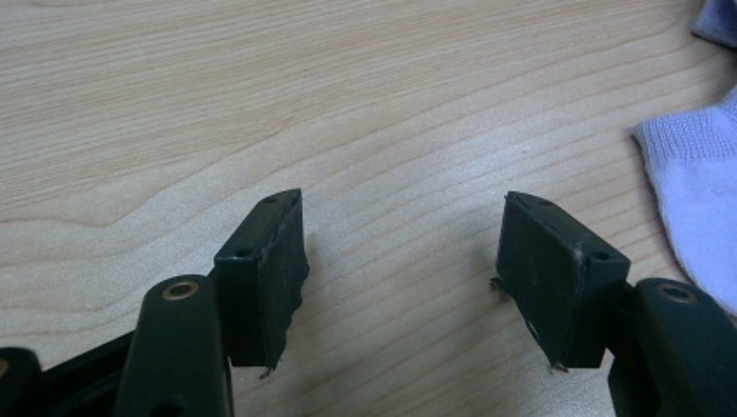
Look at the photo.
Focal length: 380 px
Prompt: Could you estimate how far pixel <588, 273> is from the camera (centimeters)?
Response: 6.5 cm

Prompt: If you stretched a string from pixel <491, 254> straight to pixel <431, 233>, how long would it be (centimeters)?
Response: 1.8 cm

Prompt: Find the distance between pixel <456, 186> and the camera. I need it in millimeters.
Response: 119 mm

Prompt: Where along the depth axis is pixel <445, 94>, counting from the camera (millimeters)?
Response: 134 mm

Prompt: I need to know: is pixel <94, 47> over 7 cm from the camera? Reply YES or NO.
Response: YES

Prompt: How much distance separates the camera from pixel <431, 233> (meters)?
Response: 0.112 m

